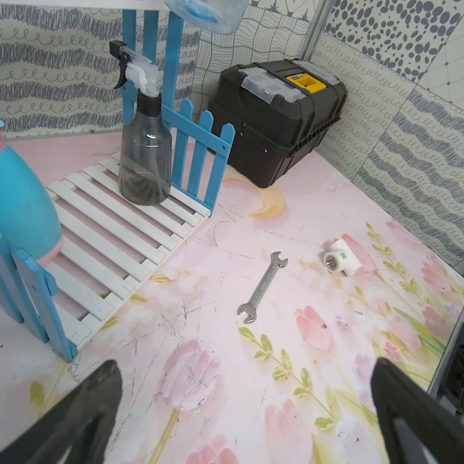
> Tell me whether the jaws would still fall short of the bottle at (146,136) once pushed 0.1 metres along their axis.
[A] Yes
[B] No
A
> Are the gripper fingertips closer than 0.24 metres to the wrench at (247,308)?
[A] Yes
[B] No
B
> Determine the lateral and vertical displacement of the end effector required to align it with the bottle at (146,136) in the gripper's frame.
[A] 0.138 metres left, 0.029 metres down
[B] 0.138 metres left, 0.029 metres up
[C] 0.138 metres right, 0.029 metres up
[D] 0.138 metres right, 0.029 metres down
B
